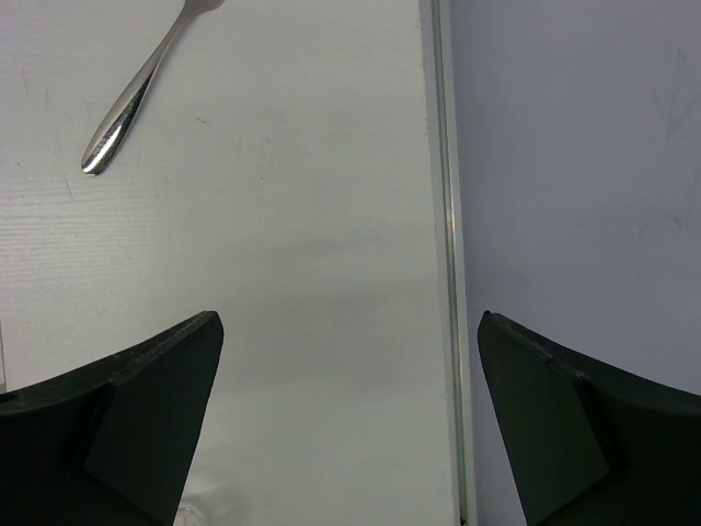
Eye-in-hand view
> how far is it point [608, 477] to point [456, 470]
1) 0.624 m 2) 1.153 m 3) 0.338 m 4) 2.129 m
3) 0.338 m
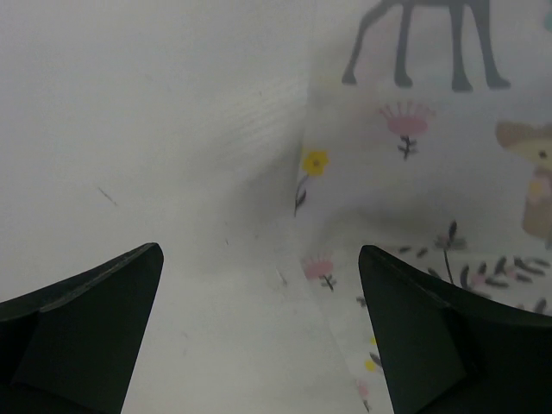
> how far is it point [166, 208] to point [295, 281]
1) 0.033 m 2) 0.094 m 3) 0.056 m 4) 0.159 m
2) 0.094 m
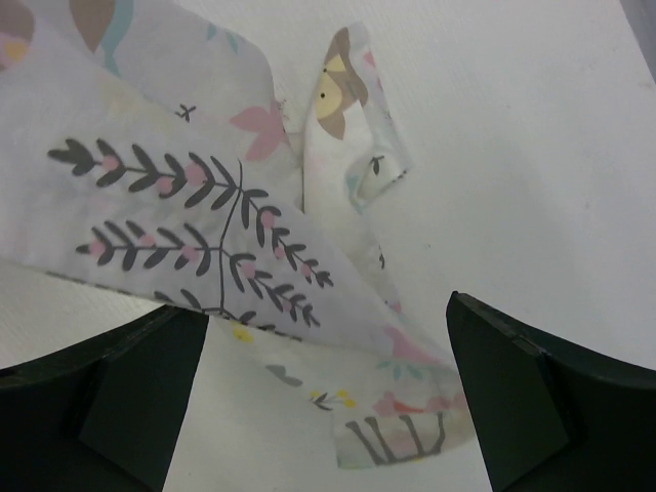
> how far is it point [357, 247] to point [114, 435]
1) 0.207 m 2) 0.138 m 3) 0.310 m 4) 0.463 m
1) 0.207 m
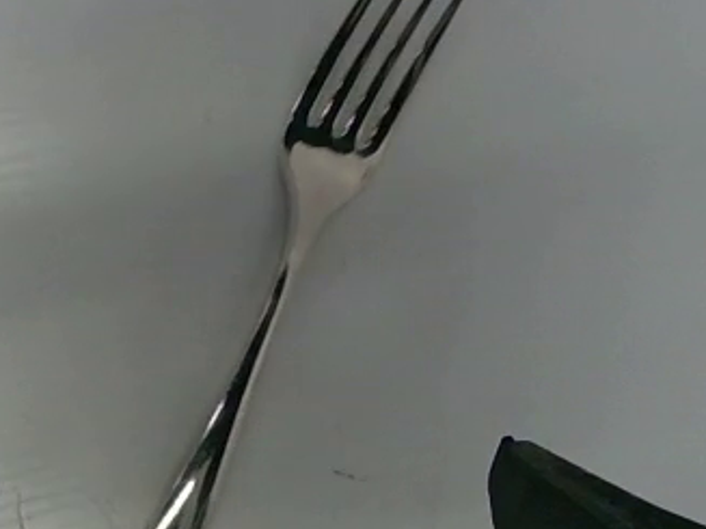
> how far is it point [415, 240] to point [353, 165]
0.027 m
